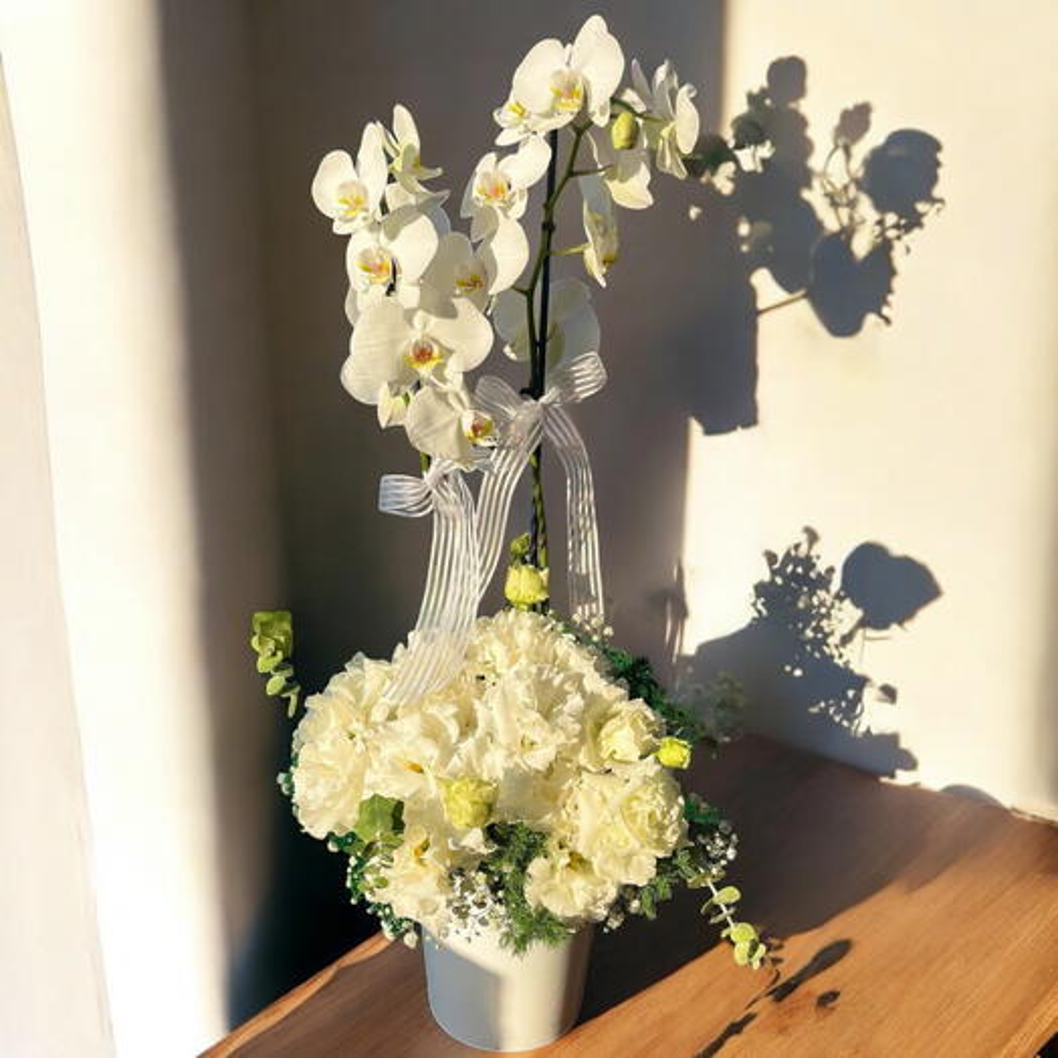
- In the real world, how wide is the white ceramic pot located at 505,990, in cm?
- 11.5 centimeters.
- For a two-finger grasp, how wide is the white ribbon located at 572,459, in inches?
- 3.2 inches.
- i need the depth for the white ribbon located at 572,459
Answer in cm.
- 157.5 centimeters.
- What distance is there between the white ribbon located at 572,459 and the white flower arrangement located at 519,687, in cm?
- 23.9 centimeters.
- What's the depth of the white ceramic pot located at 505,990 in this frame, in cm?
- 149.1 centimeters.
